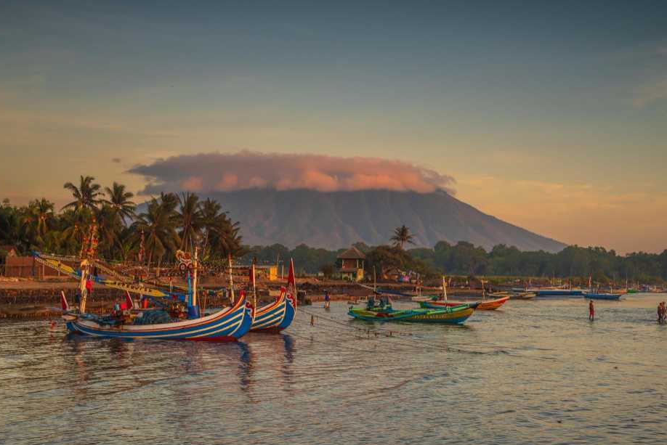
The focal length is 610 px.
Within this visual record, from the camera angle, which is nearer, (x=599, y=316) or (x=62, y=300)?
(x=62, y=300)

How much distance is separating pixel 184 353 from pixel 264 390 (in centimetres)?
1227

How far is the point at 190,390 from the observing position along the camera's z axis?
1095 inches

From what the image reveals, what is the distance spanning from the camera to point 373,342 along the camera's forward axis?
47.7 meters

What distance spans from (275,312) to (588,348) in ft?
81.0

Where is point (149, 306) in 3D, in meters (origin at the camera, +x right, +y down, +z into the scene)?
(-22.54, 10.33, 74.17)

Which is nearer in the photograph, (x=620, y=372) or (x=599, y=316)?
(x=620, y=372)

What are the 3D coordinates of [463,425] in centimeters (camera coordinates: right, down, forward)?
(495, 770, 2323)

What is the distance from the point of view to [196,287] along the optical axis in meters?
47.0

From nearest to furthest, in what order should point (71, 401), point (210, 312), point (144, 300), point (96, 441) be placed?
1. point (96, 441)
2. point (71, 401)
3. point (144, 300)
4. point (210, 312)

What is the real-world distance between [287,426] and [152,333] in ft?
80.3

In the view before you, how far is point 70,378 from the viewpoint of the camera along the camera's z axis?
1177 inches

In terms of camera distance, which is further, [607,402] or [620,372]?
[620,372]

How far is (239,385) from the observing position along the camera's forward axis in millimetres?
29325

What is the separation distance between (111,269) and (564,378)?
47.8 metres

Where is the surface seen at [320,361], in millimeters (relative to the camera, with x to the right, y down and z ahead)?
(-827, 8543, 37271)

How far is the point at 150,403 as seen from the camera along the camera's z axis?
25188 mm

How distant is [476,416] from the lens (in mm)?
24491

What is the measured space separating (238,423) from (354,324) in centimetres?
4150

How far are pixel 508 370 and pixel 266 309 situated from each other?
75.2ft

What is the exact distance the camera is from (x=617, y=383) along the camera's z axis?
31598 mm

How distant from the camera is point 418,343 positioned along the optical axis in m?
47.0

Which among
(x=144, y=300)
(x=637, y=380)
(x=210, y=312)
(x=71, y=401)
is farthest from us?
(x=210, y=312)
